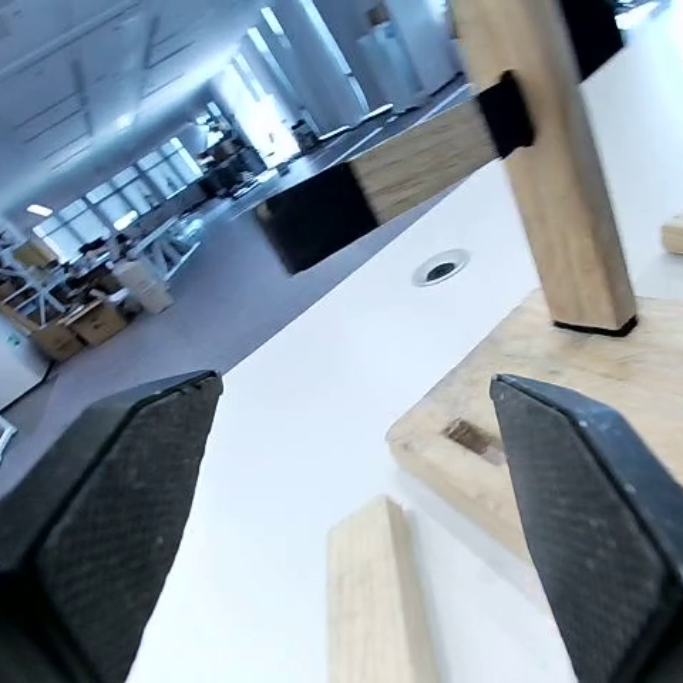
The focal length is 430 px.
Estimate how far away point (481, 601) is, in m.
0.171
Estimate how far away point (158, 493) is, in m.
0.072
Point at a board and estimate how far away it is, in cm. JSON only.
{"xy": [380, 643], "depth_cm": 15.6}
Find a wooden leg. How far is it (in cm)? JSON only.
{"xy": [518, 36], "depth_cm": 15.4}
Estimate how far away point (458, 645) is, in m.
0.163
